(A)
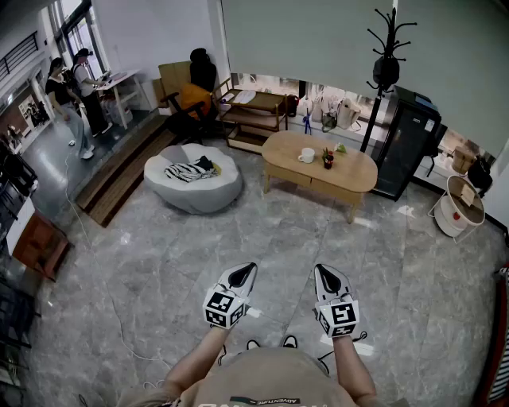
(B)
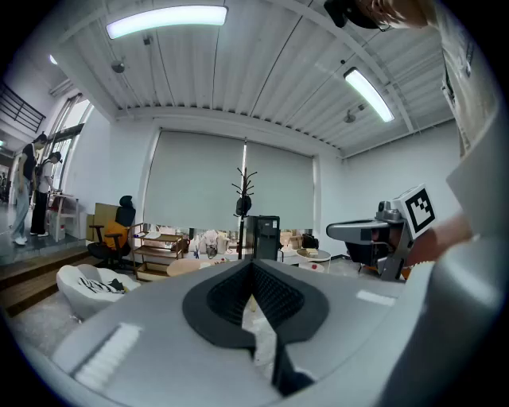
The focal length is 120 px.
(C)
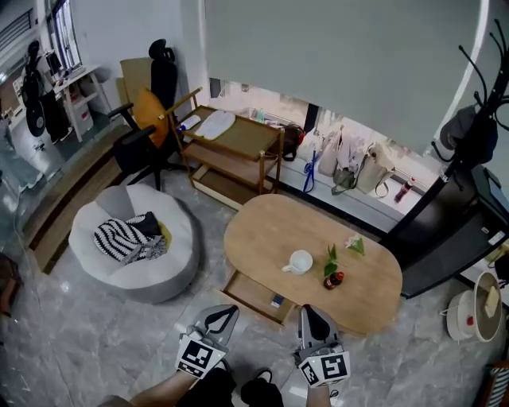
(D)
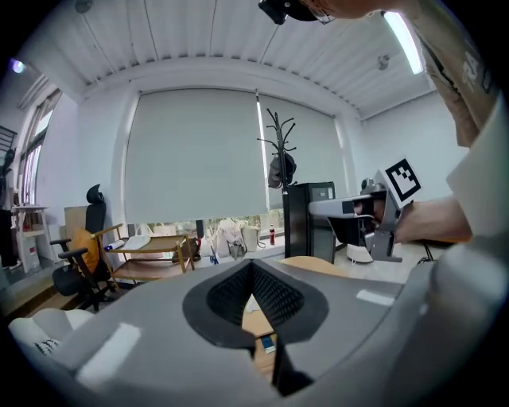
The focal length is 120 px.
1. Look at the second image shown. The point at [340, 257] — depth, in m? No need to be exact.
Approximately 2.7m.
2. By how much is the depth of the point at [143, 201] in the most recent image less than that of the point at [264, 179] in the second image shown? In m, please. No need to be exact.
1.3m.
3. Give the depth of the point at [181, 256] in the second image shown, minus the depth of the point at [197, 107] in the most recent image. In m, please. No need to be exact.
0.3m.
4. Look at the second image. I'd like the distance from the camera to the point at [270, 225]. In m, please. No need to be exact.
Approximately 1.7m.
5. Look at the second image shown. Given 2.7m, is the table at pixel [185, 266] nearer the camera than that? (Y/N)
Y.
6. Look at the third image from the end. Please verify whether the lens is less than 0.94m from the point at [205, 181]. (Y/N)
N.
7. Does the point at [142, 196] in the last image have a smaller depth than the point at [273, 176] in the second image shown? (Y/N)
Y.
